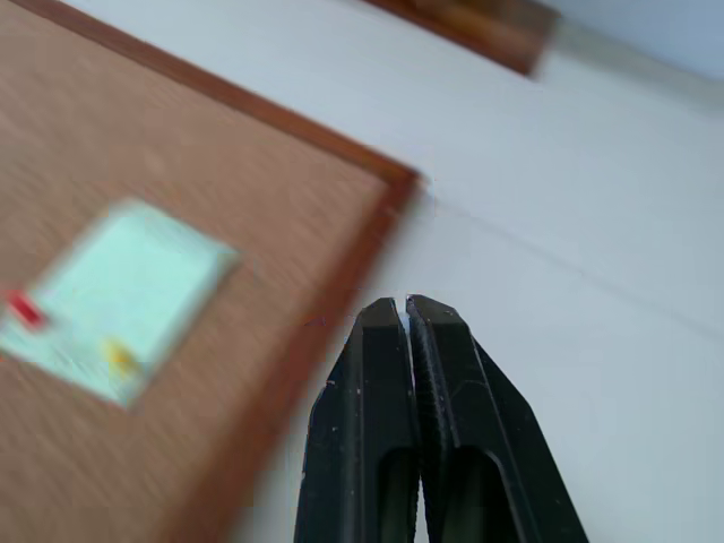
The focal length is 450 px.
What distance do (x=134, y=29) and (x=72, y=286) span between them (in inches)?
8.04

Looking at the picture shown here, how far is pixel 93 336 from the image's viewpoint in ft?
0.50

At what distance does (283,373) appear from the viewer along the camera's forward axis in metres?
0.16

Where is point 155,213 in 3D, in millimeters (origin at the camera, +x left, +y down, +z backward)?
(86, -26, -191)

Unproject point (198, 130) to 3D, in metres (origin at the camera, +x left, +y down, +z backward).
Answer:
(0.081, -0.074, -0.230)

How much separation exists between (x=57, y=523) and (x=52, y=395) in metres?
0.04

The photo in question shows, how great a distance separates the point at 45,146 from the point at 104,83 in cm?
5.7

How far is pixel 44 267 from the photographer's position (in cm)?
16.4

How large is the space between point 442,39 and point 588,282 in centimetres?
26.5

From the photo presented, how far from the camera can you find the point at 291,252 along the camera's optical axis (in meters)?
0.20

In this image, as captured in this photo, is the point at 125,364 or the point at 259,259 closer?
the point at 125,364

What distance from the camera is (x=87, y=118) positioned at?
8.52 inches

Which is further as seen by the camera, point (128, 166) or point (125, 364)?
point (128, 166)

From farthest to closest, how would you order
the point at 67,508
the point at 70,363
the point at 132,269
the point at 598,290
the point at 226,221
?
the point at 598,290 → the point at 226,221 → the point at 132,269 → the point at 70,363 → the point at 67,508

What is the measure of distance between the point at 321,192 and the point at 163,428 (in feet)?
0.42

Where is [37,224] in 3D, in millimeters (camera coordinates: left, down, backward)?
(126, -19, -174)

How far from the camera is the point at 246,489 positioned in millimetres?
137

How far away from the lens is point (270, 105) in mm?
258

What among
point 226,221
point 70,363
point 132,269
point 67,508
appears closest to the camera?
point 67,508

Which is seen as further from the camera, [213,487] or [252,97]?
[252,97]

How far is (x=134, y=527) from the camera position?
0.12 m

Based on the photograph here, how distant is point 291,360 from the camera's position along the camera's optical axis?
165 millimetres

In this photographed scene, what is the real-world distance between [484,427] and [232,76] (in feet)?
0.91
